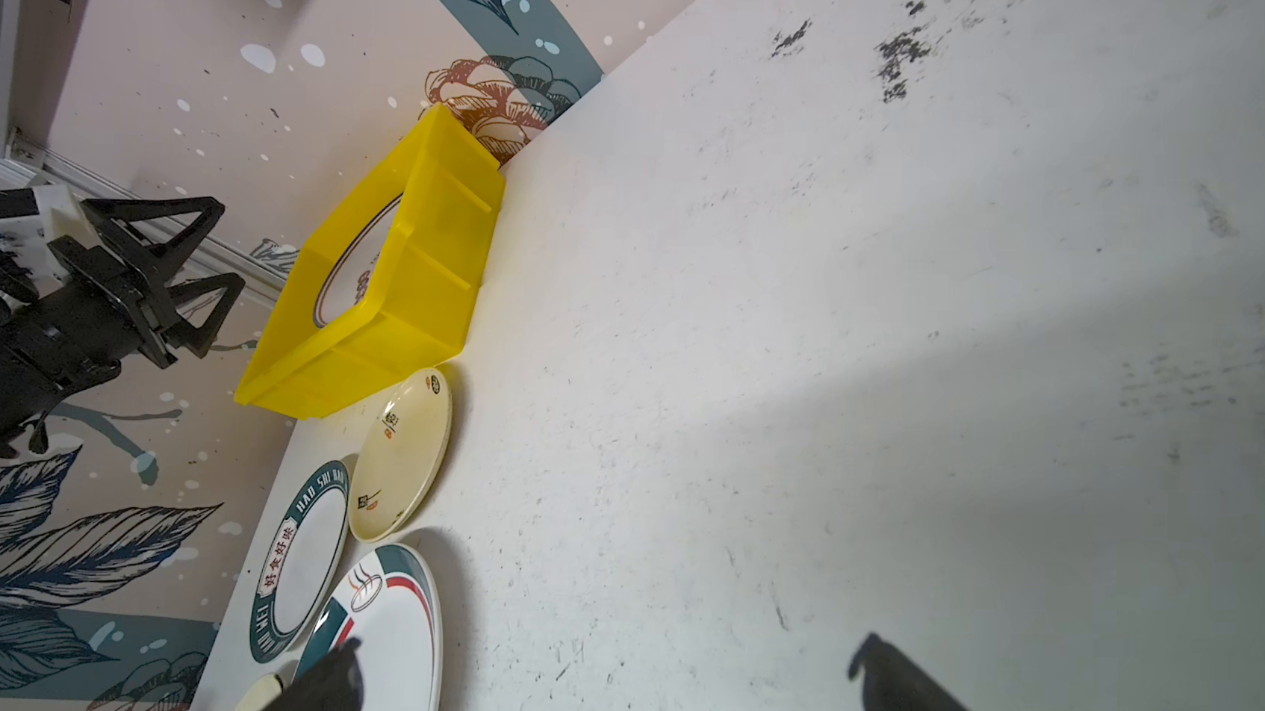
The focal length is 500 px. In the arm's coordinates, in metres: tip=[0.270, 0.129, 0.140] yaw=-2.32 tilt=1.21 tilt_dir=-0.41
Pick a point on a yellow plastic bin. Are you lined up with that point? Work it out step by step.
Yellow plastic bin: pixel (354, 334)
Where the gripper would land if it went straight down: (850, 708)
Offset right in the picture ≈ -0.329 m
Offset up in the picture ≈ 0.279 m
Picture right, in the arm's axes = (cos(yaw), sin(yaw)) = (cos(-2.32), sin(-2.32)) = (-0.681, -0.732)
Picture up, in the arm's axes = (-sin(yaw), cos(yaw)) = (0.732, -0.681)
Move = offset right × picture right + offset up × picture up = -0.329 × (-0.681, -0.732) + 0.279 × (0.732, -0.681) = (0.428, 0.051) m
New position = tip + move = (0.270, 0.129) + (0.428, 0.051) = (0.698, 0.180) m
Length of the move = √(0.428² + 0.051²) = 0.431 m
Lined up (within 0.02 m)? 0.431 ≥ 0.02, so no
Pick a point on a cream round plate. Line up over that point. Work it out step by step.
Cream round plate: pixel (403, 452)
Where the gripper would land if it went straight down: (850, 708)
Offset right in the picture ≈ -0.350 m
Offset up in the picture ≈ 0.207 m
Picture right, in the arm's axes = (cos(yaw), sin(yaw)) = (cos(-2.32), sin(-2.32)) = (-0.681, -0.732)
Picture up, in the arm's axes = (-sin(yaw), cos(yaw)) = (0.732, -0.681)
Move = offset right × picture right + offset up × picture up = -0.350 × (-0.681, -0.732) + 0.207 × (0.732, -0.681) = (0.390, 0.115) m
New position = tip + move = (0.270, 0.129) + (0.390, 0.115) = (0.660, 0.244) m
Length of the move = √(0.390² + 0.115²) = 0.407 m
Lined up before moving (within 0.02 m)? 0.407 ≥ 0.02, so no
